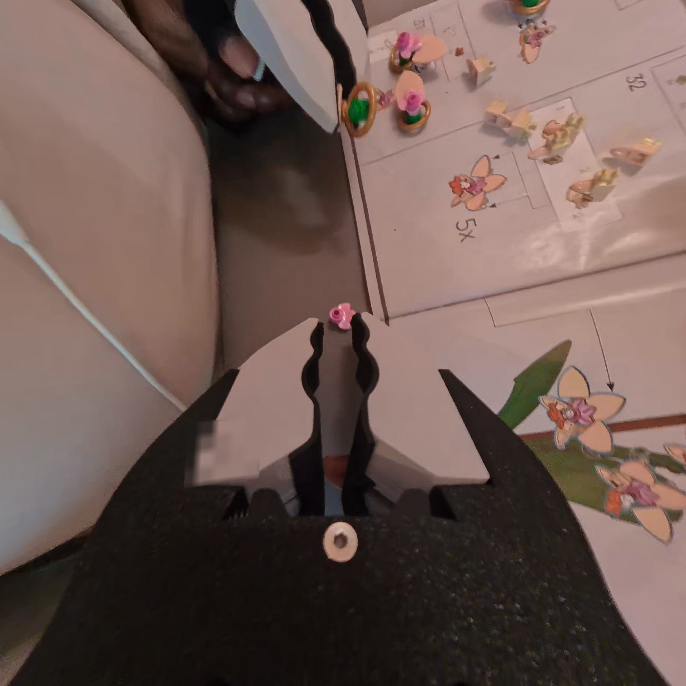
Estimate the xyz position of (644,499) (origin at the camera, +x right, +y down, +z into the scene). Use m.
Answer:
(0.119, 0.062, 0.113)

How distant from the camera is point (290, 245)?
0.604ft

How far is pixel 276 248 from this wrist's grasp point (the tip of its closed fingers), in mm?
80

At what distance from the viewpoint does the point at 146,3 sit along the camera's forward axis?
15.5 centimetres

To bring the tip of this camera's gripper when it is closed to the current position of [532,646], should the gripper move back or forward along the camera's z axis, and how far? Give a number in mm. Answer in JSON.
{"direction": "back", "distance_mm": 104}

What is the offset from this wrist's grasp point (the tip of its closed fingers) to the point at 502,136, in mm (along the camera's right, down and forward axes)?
(88, -102, 13)

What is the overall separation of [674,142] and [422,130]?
0.117 metres

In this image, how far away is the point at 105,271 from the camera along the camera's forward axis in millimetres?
126

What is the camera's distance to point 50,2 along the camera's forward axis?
0.130 metres

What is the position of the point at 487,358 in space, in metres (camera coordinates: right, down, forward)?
(0.069, 0.007, 0.139)

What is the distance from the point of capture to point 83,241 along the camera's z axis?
12.1 cm

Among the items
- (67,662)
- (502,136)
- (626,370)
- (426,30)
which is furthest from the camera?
(426,30)

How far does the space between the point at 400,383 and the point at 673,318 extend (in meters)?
0.125

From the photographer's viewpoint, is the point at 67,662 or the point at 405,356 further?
the point at 405,356

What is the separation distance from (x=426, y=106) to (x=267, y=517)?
21.3cm

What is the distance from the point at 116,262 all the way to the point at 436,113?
191 millimetres

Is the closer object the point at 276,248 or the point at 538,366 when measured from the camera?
the point at 538,366

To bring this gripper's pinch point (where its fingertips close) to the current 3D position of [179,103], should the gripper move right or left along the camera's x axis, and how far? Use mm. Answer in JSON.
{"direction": "left", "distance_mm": 102}

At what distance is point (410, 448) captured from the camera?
0.069 meters

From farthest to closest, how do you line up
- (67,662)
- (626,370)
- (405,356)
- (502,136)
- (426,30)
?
(426,30)
(502,136)
(626,370)
(405,356)
(67,662)

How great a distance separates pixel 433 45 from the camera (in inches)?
6.61

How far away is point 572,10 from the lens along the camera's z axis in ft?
0.517

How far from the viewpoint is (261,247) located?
191 mm

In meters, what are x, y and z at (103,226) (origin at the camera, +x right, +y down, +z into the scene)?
(-0.107, -0.052, 0.128)

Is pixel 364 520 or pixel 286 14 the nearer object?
pixel 364 520

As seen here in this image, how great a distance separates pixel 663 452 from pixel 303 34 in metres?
0.219

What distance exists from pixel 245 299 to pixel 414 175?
0.417 ft
